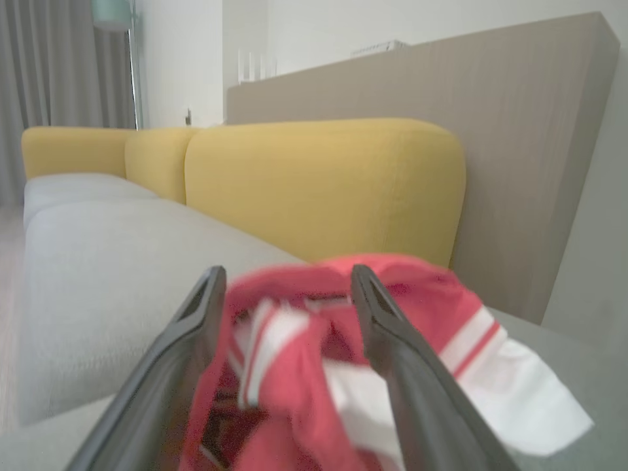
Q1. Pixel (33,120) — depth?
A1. 253.4 cm

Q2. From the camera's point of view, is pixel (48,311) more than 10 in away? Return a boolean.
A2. true

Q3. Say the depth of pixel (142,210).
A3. 104.9 cm

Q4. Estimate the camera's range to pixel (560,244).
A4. 84.0 cm

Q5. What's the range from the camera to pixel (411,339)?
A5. 7.7 cm

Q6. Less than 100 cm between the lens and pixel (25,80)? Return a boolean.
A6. false

